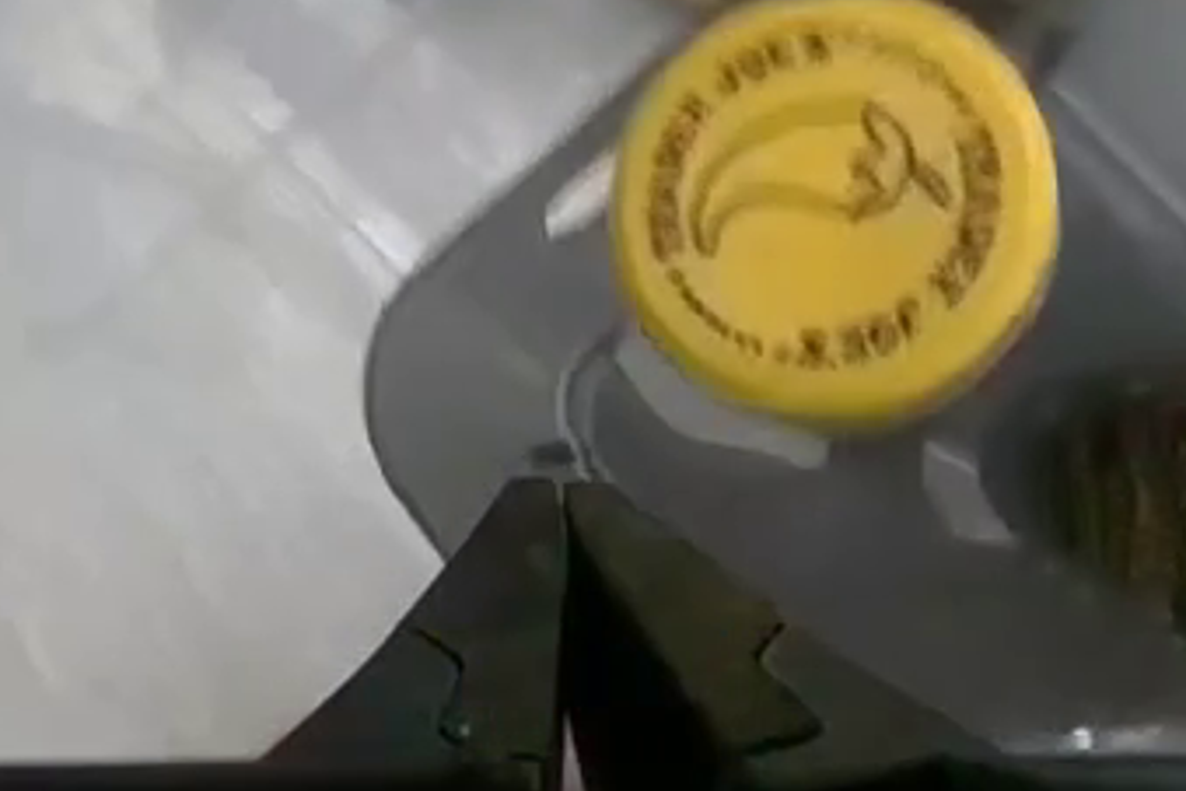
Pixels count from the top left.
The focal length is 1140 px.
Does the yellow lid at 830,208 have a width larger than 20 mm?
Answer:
yes
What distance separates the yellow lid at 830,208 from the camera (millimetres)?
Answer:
124
